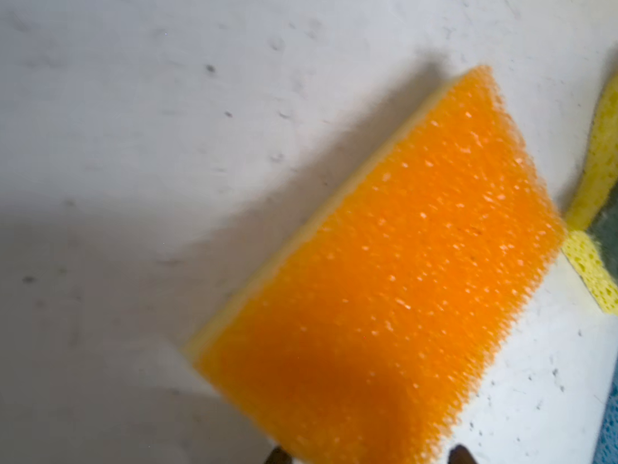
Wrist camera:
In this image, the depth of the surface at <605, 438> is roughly 17 centimeters.
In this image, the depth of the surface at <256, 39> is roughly 11 centimeters.
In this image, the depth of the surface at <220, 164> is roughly 10 centimeters.
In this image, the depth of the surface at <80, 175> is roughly 9 centimeters.
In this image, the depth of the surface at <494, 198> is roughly 11 centimeters.
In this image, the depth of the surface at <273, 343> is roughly 9 centimeters.
